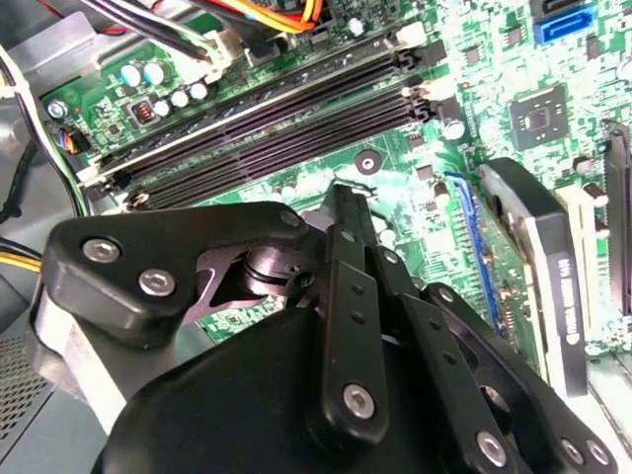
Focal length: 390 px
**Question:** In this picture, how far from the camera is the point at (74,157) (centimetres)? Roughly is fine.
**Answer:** 19cm from the camera.

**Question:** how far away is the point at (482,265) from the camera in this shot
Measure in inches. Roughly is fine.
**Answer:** I'd estimate 7in.

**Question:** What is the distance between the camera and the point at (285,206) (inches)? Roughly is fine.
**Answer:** The depth is 5in.

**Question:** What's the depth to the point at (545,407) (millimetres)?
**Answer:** Approximately 87mm.

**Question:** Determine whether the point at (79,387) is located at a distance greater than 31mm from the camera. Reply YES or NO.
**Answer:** YES

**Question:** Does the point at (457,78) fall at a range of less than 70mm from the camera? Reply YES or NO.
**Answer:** NO

